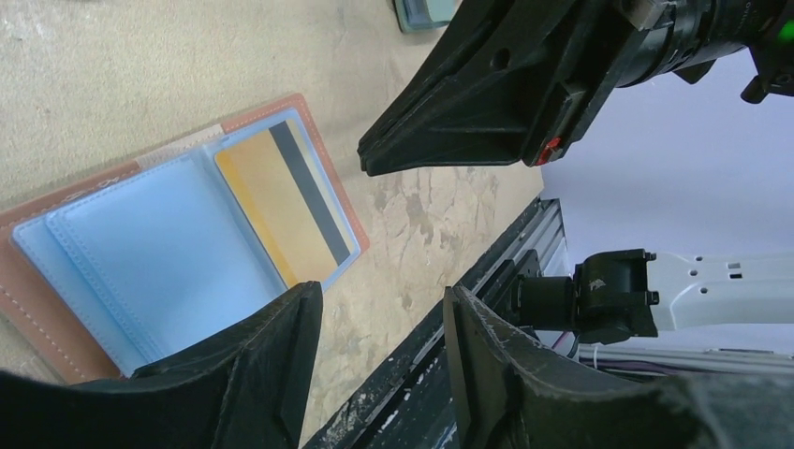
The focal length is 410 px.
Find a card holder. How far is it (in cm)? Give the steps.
Location: (158, 261)
Edges: (68, 304), (242, 217)
Size in the image = √((242 - 68)² + (304 - 217)²) = 195 px
True size ≈ 7.2 cm
Distance from the camera = focal length · true size / size in the image = 410 · 7.2 / 195 = 15.1 cm
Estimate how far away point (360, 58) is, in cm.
28.8
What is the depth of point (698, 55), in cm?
19.2
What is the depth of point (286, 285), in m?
0.20
